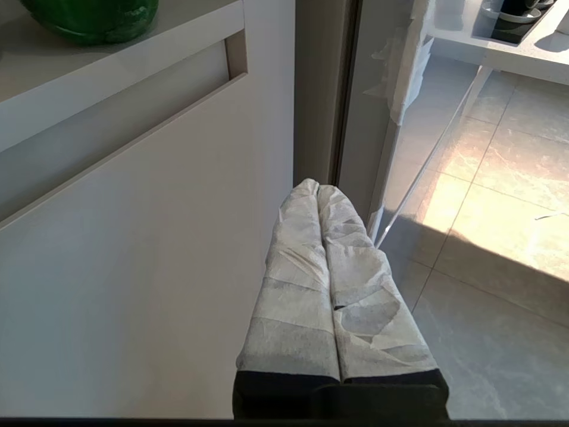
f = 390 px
Operator: Which has the lower depth value, the spot at (x=460, y=208) or the spot at (x=99, y=64)? Return JSON.
Robot: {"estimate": "spot at (x=99, y=64)"}
Operator: Hey, which is nearer the camera, the spot at (x=549, y=142) or the spot at (x=470, y=366)? Return JSON.
Robot: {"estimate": "spot at (x=470, y=366)"}
Operator: is the camera less than 0.8 meters away from the spot at (x=305, y=89)
Return JSON.
Robot: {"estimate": true}
Operator: what is distance of the spot at (x=320, y=122) to the camera
[meters] Return JSON.
Robot: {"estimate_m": 0.451}
Operator: What depth does the camera see the spot at (x=42, y=136) at (meters)? Return JSON.
Robot: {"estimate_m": 0.187}
Operator: how far between the spot at (x=99, y=64) and the spot at (x=320, y=122)
[meters] Return JSON.
Robot: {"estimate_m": 0.298}
